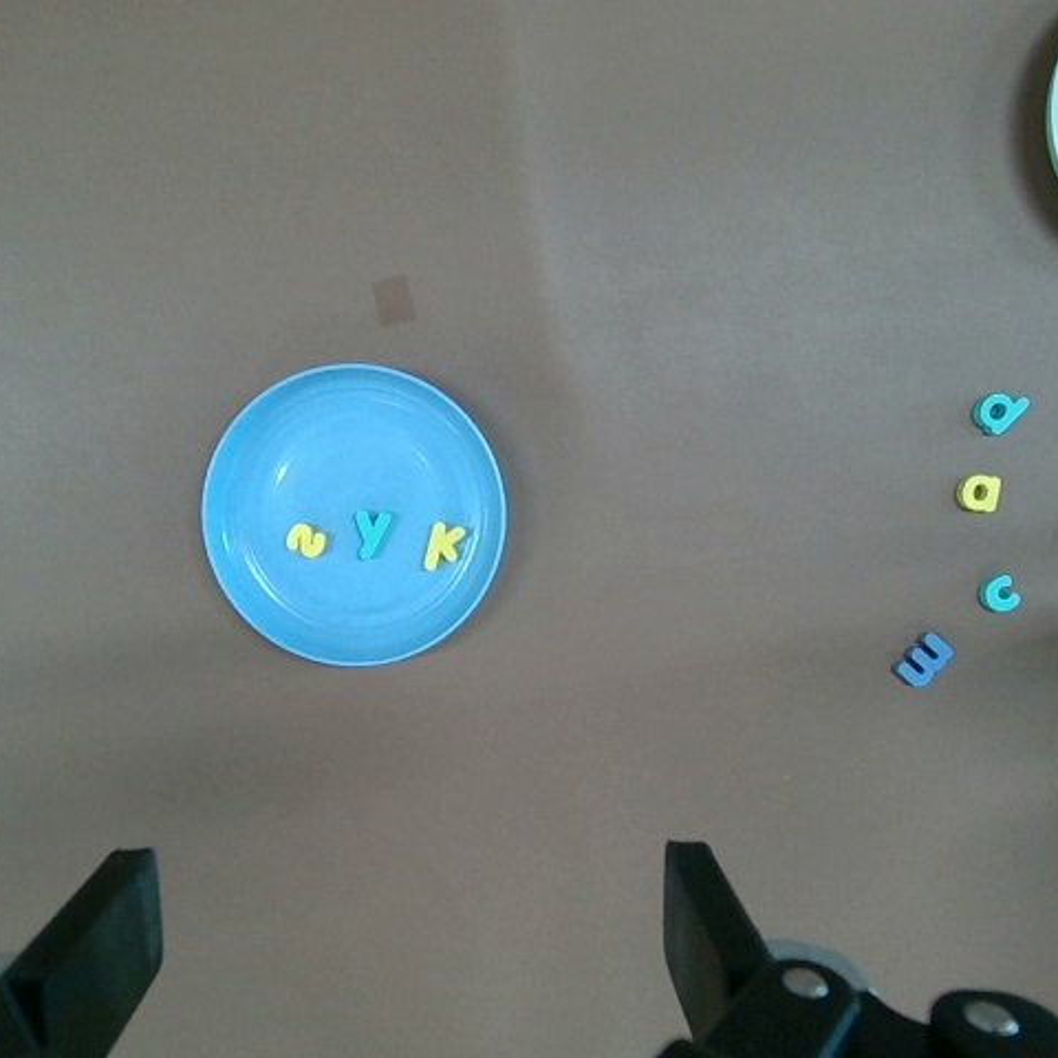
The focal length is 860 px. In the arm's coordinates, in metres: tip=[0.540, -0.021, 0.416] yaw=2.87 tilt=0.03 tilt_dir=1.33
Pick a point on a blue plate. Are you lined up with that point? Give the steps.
Blue plate: at (342, 441)
Going straight down, the gripper lands at: (454, 560)
Offset right in the picture ≈ -0.073 m
Offset up in the picture ≈ 0.081 m
Picture right, in the arm's axes = (cos(yaw), sin(yaw)) = (cos(2.87), sin(2.87)) = (-0.963, 0.268)
Picture up, in the arm's axes = (-sin(yaw), cos(yaw)) = (-0.268, -0.963)
Move = offset right · picture right + offset up · picture up = -0.073 · (-0.963, 0.268) + 0.081 · (-0.268, -0.963) = (0.049, -0.098) m
Goal = tip + move = (0.540, -0.021) + (0.049, -0.098) = (0.589, -0.119) m
Distance to move = √(0.049² + (-0.098)²) = 0.110 m
Lined up (within 0.02 m)? 0.110 ≥ 0.02, so no
